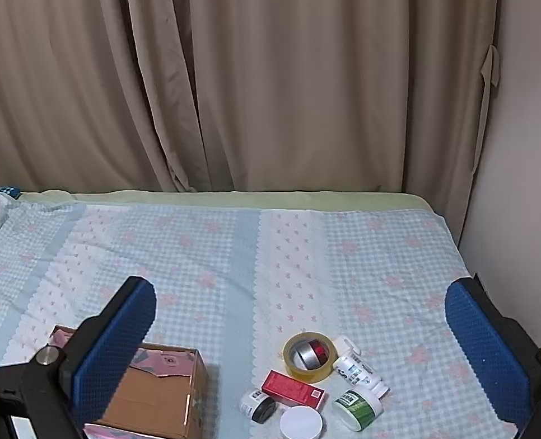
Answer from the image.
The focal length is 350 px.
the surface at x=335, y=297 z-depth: 29 in.
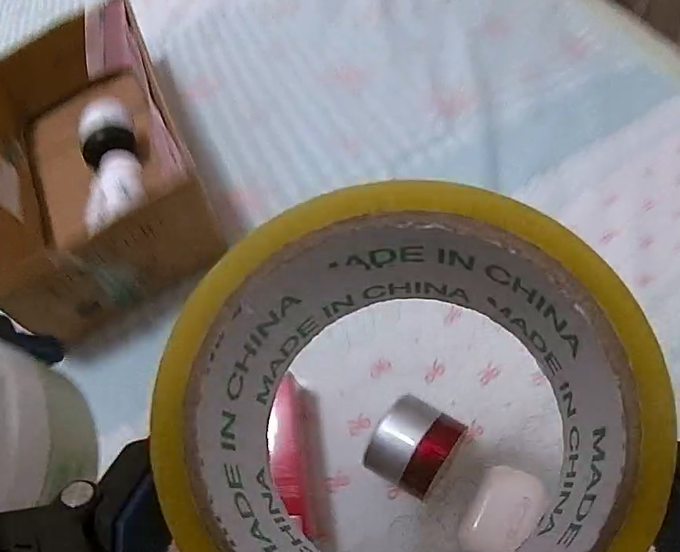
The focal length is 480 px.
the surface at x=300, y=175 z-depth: 15 in.
